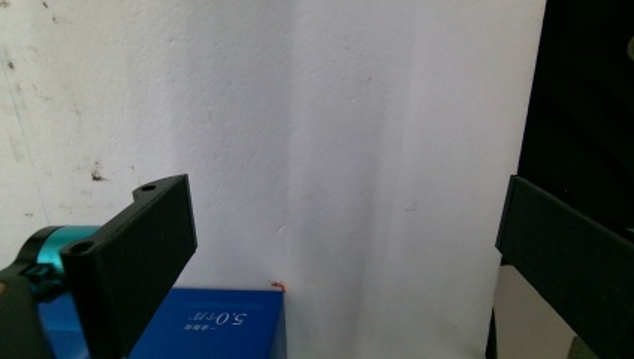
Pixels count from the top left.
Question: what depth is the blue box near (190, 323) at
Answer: 7.6 in

